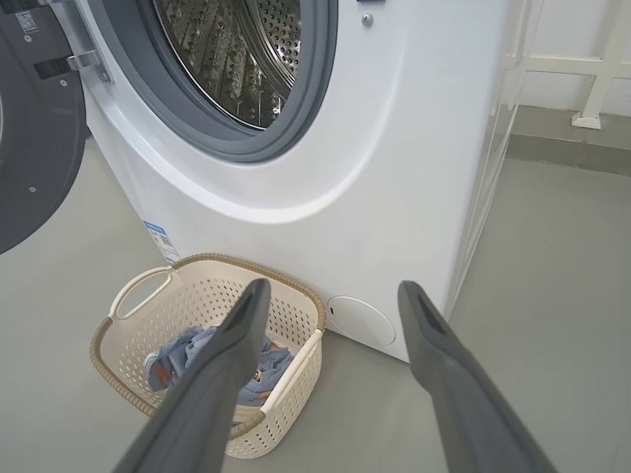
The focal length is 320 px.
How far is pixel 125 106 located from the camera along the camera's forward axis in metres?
0.45

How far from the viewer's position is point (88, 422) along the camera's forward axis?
457 millimetres

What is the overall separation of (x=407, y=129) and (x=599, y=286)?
52.8 centimetres

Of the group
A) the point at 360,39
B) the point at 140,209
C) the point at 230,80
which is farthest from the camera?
the point at 140,209

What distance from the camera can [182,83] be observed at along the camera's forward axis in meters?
0.45

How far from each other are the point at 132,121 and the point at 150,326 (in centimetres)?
29.9

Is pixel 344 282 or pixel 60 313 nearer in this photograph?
pixel 344 282

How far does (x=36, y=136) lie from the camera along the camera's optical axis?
403 millimetres

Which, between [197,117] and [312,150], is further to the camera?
[197,117]

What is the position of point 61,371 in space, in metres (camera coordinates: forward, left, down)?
(0.530, 0.418, 0.223)

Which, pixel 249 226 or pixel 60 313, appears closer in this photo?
pixel 249 226

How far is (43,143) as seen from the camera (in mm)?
412

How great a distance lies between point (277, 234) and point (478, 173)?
25.3cm

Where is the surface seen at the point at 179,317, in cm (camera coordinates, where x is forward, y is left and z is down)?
(51.5, 21.4, 12.8)

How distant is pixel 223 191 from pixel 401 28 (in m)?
0.31

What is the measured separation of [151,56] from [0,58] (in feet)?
0.52

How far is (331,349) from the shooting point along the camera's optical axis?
0.50 meters

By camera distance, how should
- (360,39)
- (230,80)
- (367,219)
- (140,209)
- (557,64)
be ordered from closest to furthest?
(360,39) < (367,219) < (230,80) < (140,209) < (557,64)

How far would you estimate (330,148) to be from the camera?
317mm

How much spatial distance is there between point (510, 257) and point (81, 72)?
754 mm

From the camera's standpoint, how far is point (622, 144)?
2.423 ft

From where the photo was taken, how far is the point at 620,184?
2.418ft

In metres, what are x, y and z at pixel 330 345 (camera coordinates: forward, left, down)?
(0.507, -0.023, 0.170)
